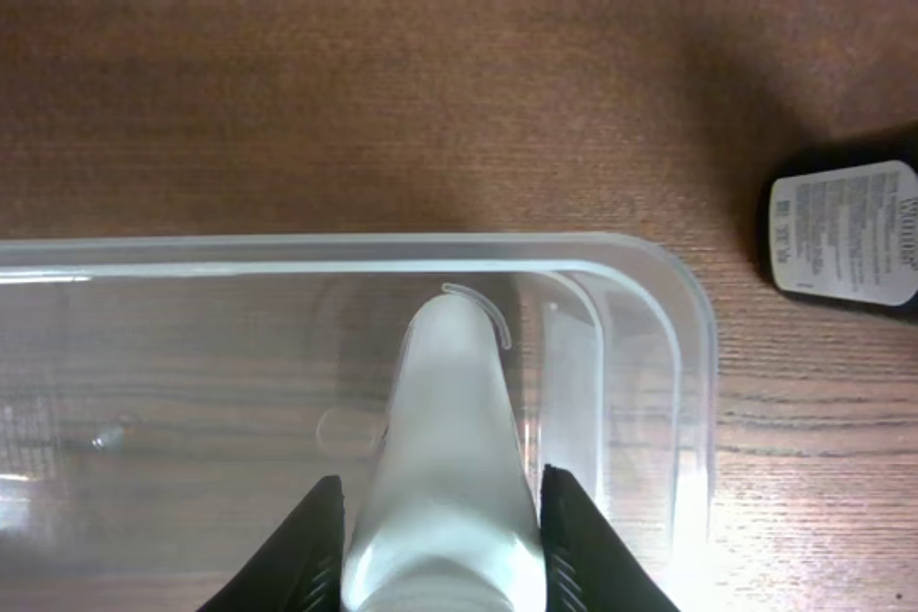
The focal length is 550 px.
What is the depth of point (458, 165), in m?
0.184
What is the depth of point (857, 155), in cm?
14.3
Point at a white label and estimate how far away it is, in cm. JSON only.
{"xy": [849, 223], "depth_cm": 14.2}
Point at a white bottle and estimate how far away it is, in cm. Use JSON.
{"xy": [444, 553], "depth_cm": 7.7}
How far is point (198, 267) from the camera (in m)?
0.188
